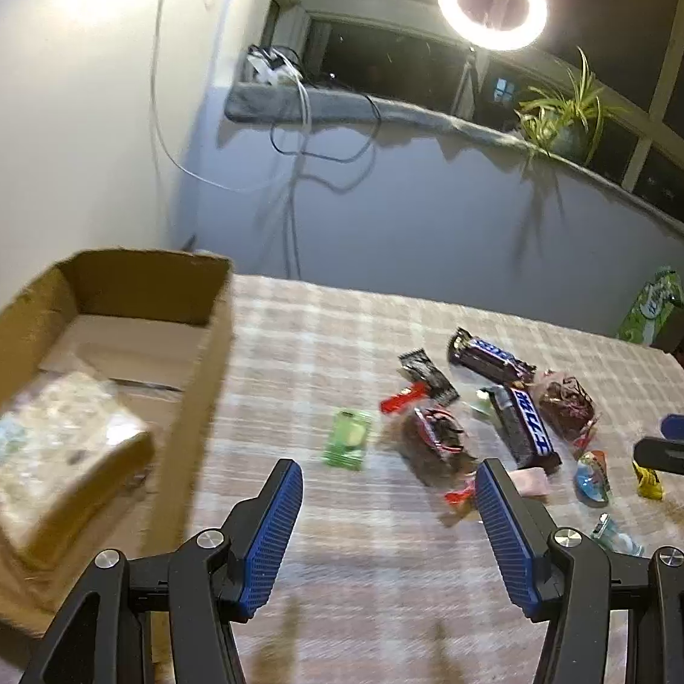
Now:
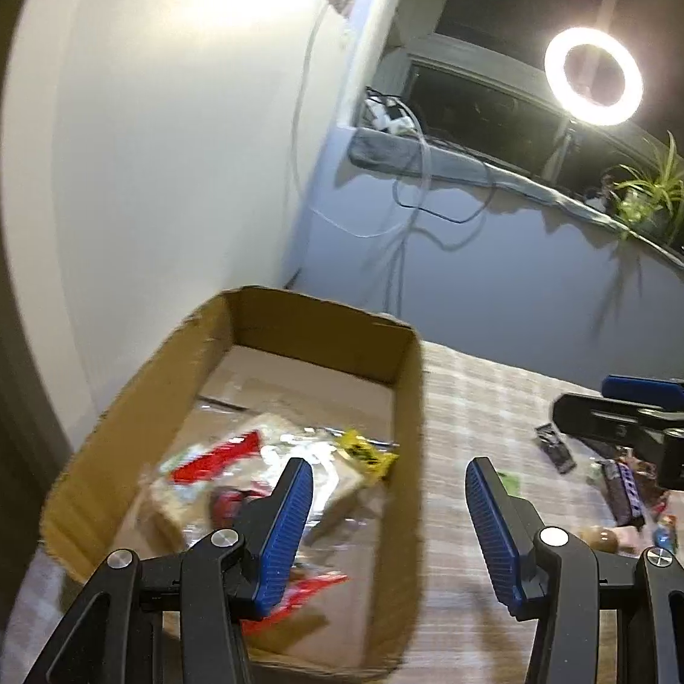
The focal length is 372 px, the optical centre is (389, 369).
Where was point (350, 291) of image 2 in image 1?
[246, 251]
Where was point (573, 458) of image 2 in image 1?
[455, 389]
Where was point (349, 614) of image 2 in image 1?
hidden
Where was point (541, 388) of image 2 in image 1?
[421, 313]
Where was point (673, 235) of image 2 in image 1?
[591, 152]
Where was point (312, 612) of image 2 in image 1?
hidden
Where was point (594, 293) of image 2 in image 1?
[508, 219]
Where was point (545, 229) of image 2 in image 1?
[444, 157]
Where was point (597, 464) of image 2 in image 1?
[484, 393]
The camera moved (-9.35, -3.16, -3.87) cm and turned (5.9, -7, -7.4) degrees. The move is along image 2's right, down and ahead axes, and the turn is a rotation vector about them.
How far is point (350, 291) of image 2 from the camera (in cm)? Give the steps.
Same point in image 1: (246, 251)
Lens distortion: too large to triangulate
Depth by eye: about 81.1 cm
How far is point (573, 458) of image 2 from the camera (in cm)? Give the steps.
Same point in image 1: (455, 389)
Lens distortion: too large to triangulate
Depth by eye: about 32.2 cm
